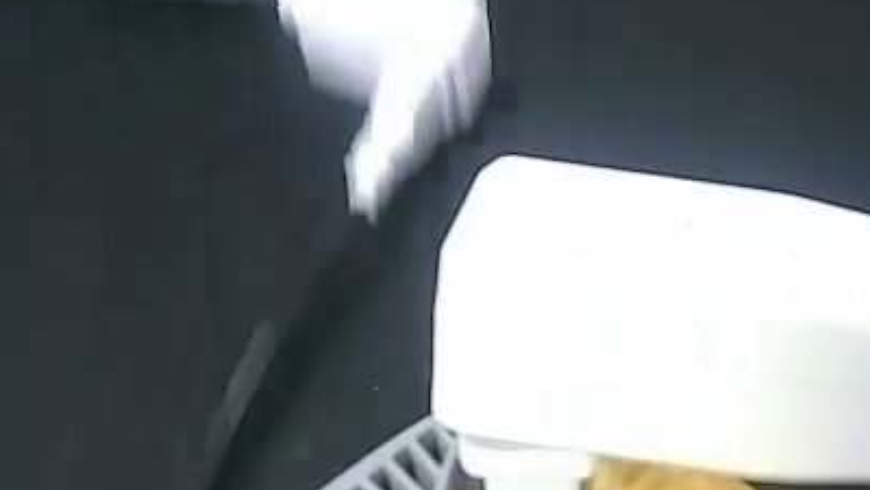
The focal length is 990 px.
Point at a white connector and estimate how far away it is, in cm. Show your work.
Location: (381, 11)
Endpoints: (311, 80), (486, 15)
Apparent size = sqrt((486 - 311)^2 + (80 - 15)^2) = 187 px
Physical size: about 5.2 cm
Distance from the camera = focal length * physical size / apparent size = 990 * 5.2 / 187 = 27.5 cm
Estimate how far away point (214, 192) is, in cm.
26.3
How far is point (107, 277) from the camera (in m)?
0.249
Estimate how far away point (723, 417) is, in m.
0.102
